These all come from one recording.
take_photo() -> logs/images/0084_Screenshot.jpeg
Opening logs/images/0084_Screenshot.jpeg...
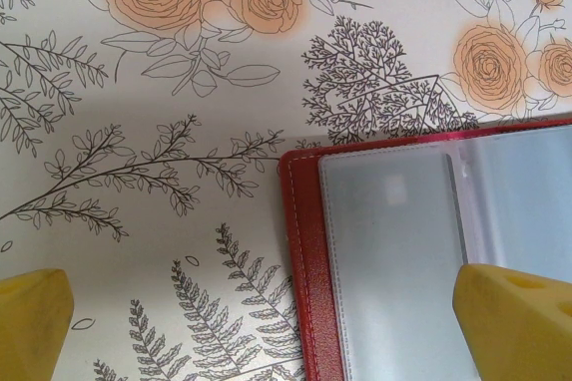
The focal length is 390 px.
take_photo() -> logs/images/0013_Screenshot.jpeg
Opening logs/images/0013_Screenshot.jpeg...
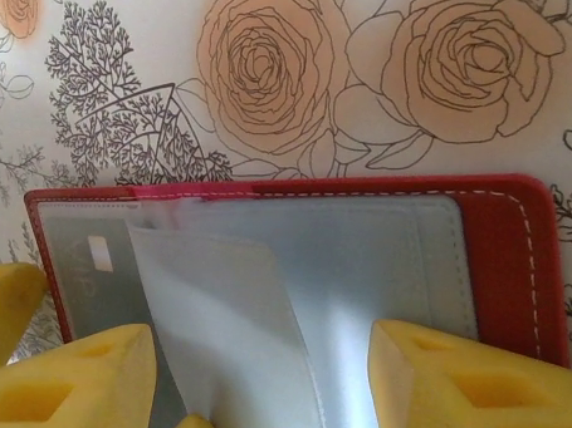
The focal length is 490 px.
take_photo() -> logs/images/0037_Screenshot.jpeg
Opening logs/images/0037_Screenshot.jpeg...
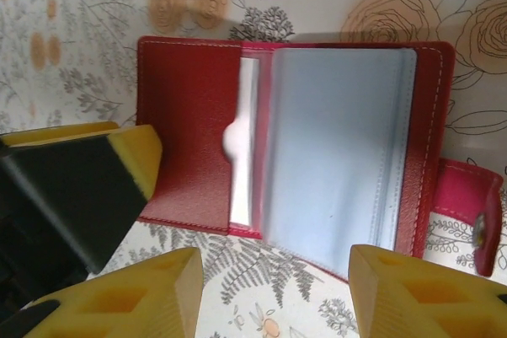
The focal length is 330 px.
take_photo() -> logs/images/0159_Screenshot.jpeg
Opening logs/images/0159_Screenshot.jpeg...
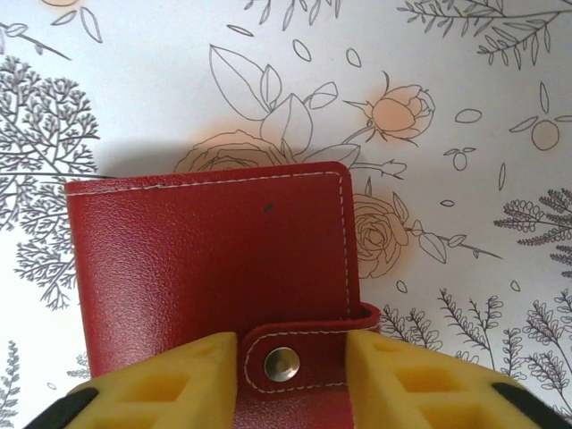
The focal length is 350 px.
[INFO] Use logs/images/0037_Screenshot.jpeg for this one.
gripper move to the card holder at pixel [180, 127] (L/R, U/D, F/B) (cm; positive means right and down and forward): (-5.0, 0.0, 9.4)
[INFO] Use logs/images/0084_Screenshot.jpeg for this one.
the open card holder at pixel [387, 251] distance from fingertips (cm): 6.8
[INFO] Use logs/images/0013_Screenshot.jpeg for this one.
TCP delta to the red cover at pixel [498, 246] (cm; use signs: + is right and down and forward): (3.8, -2.5, -0.4)
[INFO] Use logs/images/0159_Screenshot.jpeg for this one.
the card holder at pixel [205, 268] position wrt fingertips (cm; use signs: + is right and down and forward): (-2.2, -2.1, 0.6)
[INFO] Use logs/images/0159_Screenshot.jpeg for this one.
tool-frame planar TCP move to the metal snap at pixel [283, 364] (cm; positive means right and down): (-0.3, 0.1)
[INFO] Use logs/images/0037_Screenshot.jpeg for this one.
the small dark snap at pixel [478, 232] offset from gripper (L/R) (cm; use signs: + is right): 6.8
